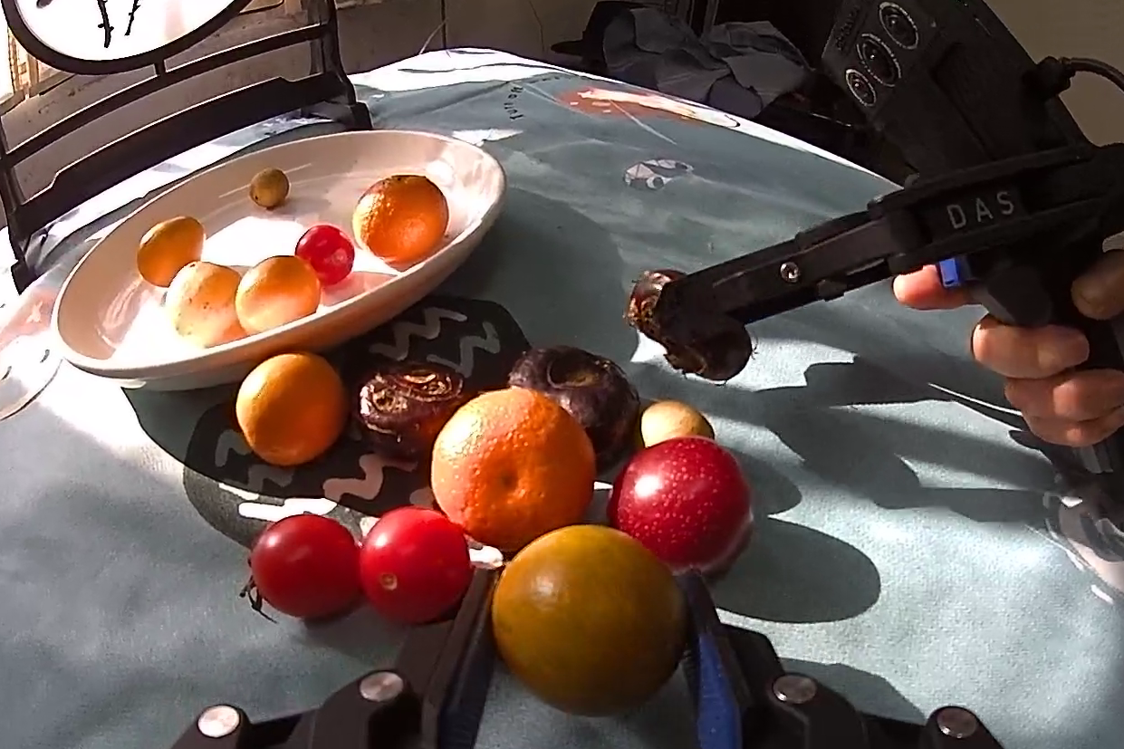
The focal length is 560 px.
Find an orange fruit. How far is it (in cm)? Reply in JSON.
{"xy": [513, 465], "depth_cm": 13.9}
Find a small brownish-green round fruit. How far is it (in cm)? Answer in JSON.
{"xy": [664, 419], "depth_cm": 16.9}
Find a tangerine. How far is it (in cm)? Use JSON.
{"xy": [402, 215], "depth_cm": 22.3}
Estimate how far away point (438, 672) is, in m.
0.082
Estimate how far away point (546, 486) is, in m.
0.140
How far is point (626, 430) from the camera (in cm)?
17.4
